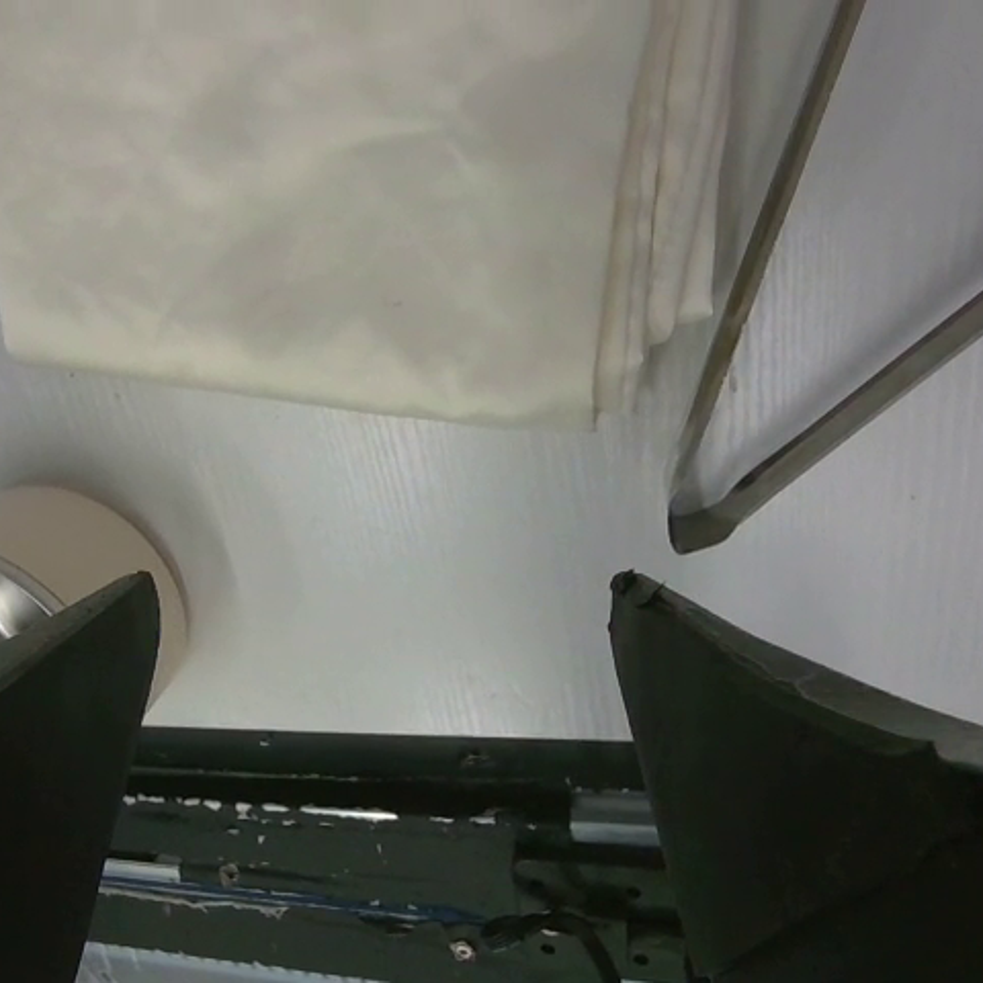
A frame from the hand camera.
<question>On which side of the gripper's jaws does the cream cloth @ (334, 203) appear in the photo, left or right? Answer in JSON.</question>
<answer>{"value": "left"}</answer>
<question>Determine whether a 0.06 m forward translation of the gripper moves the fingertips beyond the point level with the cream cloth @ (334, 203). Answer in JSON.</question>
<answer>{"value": false}</answer>
